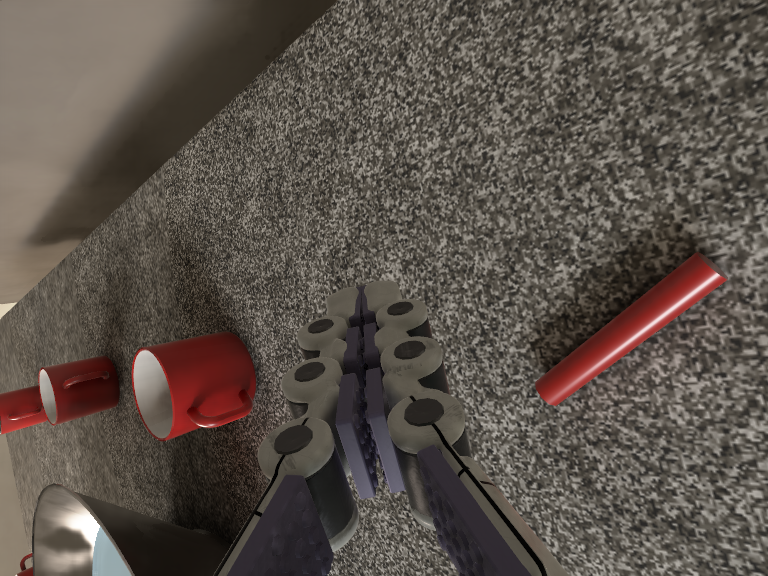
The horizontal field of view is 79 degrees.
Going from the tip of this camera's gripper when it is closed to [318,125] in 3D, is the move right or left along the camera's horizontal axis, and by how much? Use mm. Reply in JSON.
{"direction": "left", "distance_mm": 55}

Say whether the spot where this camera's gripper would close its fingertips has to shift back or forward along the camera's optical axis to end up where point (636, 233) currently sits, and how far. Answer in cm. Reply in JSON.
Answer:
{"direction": "forward", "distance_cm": 11.6}

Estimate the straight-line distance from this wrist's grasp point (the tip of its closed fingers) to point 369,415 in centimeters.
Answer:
5.6

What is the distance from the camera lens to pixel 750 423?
242 mm

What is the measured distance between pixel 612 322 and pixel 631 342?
0.58 inches

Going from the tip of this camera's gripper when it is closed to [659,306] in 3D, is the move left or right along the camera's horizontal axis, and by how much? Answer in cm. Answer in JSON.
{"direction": "right", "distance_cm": 15.0}

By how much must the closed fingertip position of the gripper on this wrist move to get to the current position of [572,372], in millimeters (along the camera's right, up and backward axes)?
(118, -36, -131)

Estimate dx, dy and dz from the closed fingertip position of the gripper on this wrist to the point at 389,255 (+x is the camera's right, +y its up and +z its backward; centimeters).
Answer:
(0.9, 4.3, -24.0)

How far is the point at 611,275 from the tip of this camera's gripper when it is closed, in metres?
0.191

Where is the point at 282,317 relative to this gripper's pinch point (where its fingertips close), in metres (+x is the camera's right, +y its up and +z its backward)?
(-0.104, -0.016, -0.349)

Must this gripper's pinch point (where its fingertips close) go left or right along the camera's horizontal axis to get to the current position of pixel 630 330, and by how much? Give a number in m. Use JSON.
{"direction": "right", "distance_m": 0.140}

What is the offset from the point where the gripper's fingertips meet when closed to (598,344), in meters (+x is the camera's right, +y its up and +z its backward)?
(0.129, -0.017, -0.120)

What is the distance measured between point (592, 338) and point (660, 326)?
36mm

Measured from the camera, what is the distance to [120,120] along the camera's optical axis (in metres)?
1.040

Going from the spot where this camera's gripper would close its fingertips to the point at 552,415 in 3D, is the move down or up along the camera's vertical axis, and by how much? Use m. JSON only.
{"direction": "down", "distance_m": 0.070}

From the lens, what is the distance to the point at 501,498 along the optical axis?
0.077 m

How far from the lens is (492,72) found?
1.016ft

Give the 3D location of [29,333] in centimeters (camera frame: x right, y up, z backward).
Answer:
(-97.1, -12.5, -127.0)

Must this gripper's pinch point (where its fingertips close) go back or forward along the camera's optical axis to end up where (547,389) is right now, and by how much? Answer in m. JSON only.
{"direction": "forward", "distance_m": 0.143}

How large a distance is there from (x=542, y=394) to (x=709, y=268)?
11.8cm
